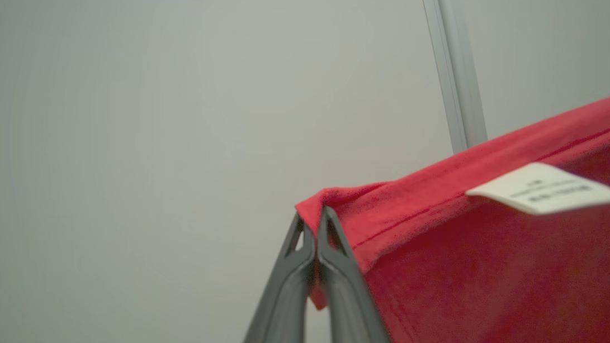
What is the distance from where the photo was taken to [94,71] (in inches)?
15.98

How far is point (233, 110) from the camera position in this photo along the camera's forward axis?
42.4cm

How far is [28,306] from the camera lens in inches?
15.01

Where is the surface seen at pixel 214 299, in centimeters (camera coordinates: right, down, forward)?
(-13.7, 19.4, 40.5)

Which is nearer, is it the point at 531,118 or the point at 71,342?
the point at 71,342

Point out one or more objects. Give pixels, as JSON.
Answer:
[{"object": "small white label", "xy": [545, 189]}, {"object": "garment", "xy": [523, 294]}]

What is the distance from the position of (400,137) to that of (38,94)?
1.759ft

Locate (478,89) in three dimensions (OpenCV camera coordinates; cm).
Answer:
(29.6, -14.2, 45.6)

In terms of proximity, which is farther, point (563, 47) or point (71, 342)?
point (563, 47)

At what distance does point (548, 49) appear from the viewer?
1.513 feet

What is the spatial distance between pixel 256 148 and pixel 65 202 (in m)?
0.281

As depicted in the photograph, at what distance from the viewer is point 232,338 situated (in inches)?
15.86

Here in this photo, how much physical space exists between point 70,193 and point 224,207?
21.7 centimetres

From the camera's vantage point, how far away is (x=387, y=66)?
44.4cm

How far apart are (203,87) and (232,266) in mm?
271

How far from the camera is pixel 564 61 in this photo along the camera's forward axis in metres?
0.463

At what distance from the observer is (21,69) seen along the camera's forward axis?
0.395m
